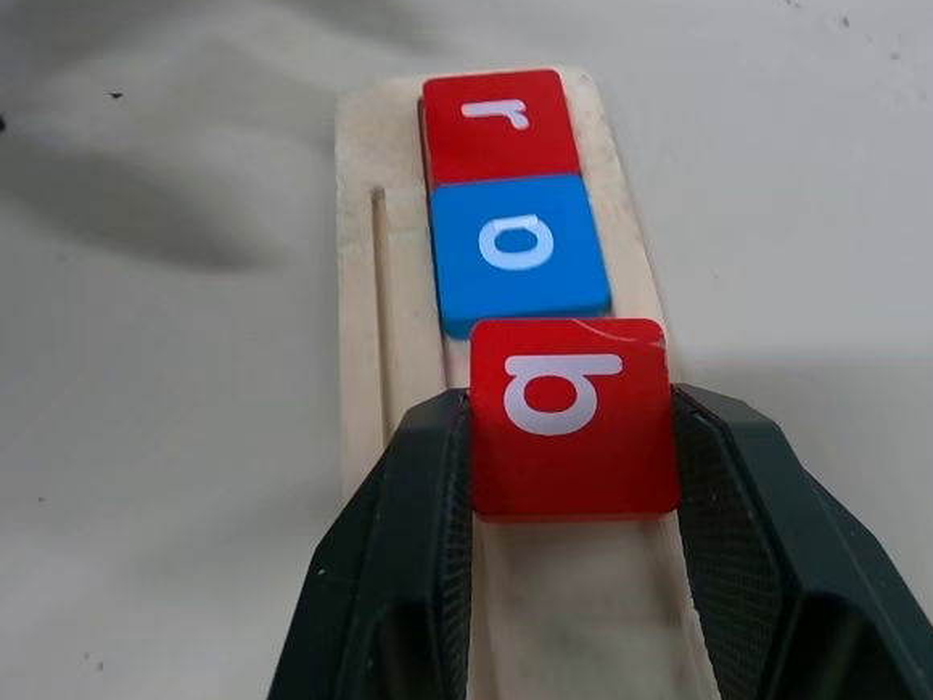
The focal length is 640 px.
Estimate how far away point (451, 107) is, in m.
0.139
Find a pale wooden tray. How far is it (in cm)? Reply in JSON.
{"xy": [587, 639], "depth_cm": 9.8}
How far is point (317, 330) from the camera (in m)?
0.123
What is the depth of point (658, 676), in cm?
9.5
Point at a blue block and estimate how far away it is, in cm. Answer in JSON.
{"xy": [517, 245], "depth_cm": 12.2}
